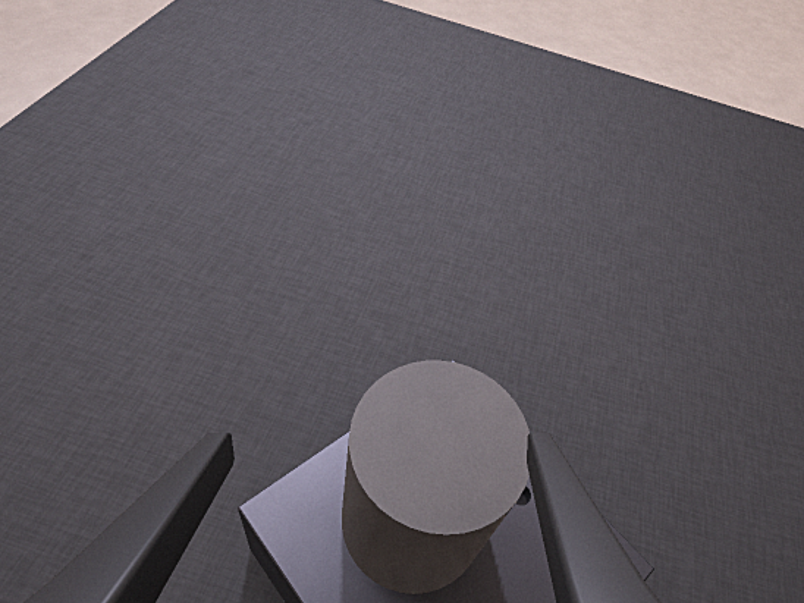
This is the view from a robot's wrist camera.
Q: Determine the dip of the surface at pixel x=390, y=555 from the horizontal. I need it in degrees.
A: 90 degrees.
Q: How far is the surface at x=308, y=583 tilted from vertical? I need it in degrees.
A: 90 degrees.
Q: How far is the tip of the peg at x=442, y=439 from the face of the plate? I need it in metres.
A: 0.063 metres.
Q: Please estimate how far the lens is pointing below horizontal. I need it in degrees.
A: 52 degrees.
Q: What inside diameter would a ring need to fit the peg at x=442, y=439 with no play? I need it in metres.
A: 0.050 metres.
